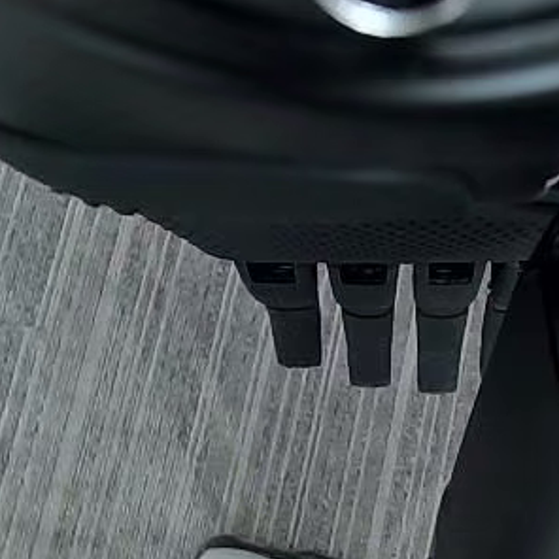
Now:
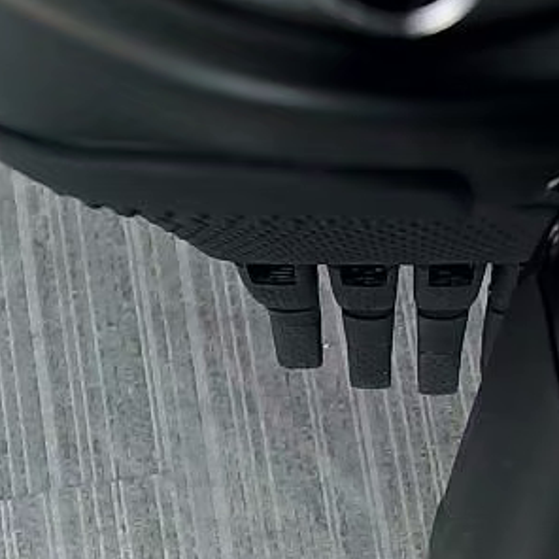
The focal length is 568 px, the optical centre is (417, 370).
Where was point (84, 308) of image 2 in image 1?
hidden
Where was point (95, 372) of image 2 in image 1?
[10, 203]
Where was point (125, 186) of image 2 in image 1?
on the gripper
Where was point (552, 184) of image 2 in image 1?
on the gripper
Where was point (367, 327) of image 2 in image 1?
on the gripper
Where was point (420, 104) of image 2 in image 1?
on the gripper
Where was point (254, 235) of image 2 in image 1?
on the gripper
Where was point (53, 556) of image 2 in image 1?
out of view
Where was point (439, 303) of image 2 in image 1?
on the gripper
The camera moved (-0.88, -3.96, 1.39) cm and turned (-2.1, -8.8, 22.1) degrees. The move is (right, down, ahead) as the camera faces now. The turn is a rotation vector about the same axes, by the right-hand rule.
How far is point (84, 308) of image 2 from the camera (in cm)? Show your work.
In image 1: hidden, so can't triangulate
Estimated depth ≈ 57.8 cm
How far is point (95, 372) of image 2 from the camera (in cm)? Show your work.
In image 1: (10, 203)
Lens distortion: small
With the camera's turn undone = (10, 203) rotated by (2.1, 8.8, -22.1) degrees = (94, 333)
Shift in y = 333 − 372 = -39 px
Pixels from centre = 333 − 370 = -37 px
Depth = (focal length × move down − pixels from centre × move ahead) ÷ shift = (568 × (-3.96) − (-37) × 1.39) ÷ (-39) = (-2249.28 − (-51.43)) ÷ (-39) = -2197.85 ÷ (-39) = 56.4 cm
